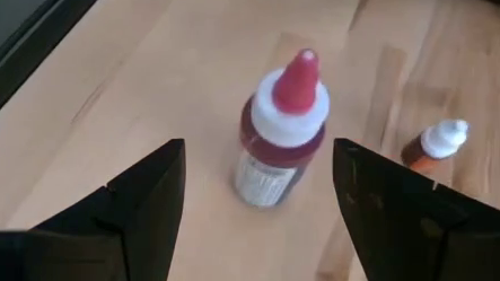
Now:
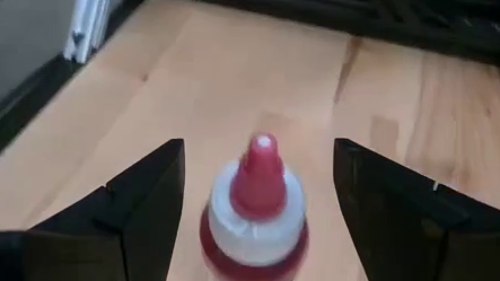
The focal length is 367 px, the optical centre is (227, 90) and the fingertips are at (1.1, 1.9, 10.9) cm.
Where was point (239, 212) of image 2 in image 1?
[278, 106]
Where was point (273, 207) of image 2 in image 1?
[304, 106]
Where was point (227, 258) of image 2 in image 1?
[260, 139]
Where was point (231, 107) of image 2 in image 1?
[254, 28]
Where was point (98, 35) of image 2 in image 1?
out of view
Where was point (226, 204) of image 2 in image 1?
[268, 98]
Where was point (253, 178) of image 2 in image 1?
[293, 81]
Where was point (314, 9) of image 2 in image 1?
out of view
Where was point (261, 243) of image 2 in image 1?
[289, 131]
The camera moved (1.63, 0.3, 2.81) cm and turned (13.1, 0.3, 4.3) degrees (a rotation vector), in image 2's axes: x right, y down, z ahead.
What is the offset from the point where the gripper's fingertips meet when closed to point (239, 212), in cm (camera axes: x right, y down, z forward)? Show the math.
Match in image 1: (278, 106)
Lens distortion: small
With the camera's turn undone = (278, 106) rotated by (-13.1, -0.3, -4.3) degrees = (282, 188)
Parallax in x = 282 - 239 = 43 px
Pixels from centre = 282 - 227 = 55 px
Depth = (focal length * move right - pixels from centre * move ahead) / parallax = (367 * 1.63 - 55 * 2.81) / 43 = (598.21 - 154.55) / 43 = 443.66 / 43 = 10.3 cm
Right of the camera = (x - centre x) * depth / focal length = (239 - 227) * 10.3 / 367 = 0.3 cm
Down from the camera = (y - centre y) * depth / focal length = (212 - 90) * 10.3 / 367 = 3.4 cm
From the fingertips = (right, down, depth) - fingertips = (0.3, 3.4, 10.3) - (1.1, 1.9, 10.9) = (-0.8, 1.5, -0.6) cm
Is that point where the fingertips would close? maybe
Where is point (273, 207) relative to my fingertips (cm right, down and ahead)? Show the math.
Match in image 1: (304, 106)
Lens distortion: small
With the camera's turn undone = (304, 106) rotated by (-13.1, -0.3, -4.3) degrees = (309, 186)
Parallax in x = 309 - 273 = 36 px
Pixels from centre = 309 - 227 = 82 px
Depth = (focal length * move right - pixels from centre * move ahead) / parallax = (367 * 1.63 - 82 * 2.81) / 36 = (598.21 - 230.42) / 36 = 367.79 / 36 = 10.2 cm
Right of the camera = (x - centre x) * depth / focal length = (273 - 227) * 10.2 / 367 = 1.3 cm
Down from the camera = (y - centre y) * depth / focal length = (207 - 90) * 10.2 / 367 = 3.3 cm
From the fingertips = (right, down, depth) - fingertips = (1.3, 3.3, 10.2) - (1.1, 1.9, 10.9) = (0.2, 1.4, -0.7) cm
Is that point where the fingertips would close? maybe
